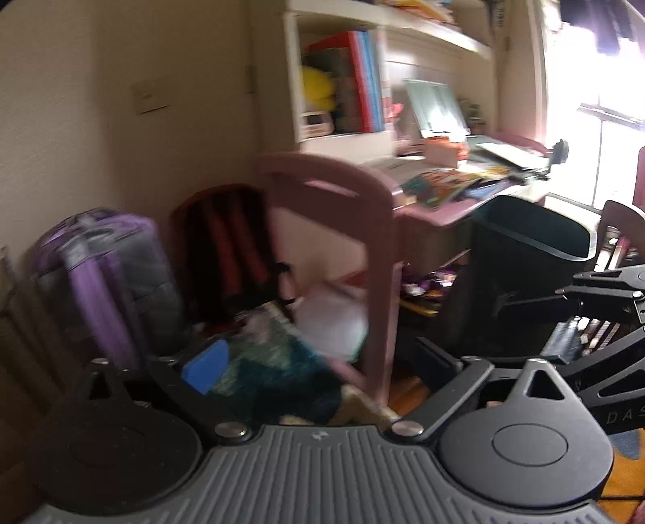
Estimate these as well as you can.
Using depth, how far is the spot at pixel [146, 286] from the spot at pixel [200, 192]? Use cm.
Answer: About 27.8 centimetres.
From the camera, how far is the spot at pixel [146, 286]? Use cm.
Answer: About 58.2 centimetres.
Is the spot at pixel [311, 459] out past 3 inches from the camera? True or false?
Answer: False.
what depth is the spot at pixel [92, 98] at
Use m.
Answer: About 0.496 metres.
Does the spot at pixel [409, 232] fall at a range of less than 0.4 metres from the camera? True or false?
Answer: False.
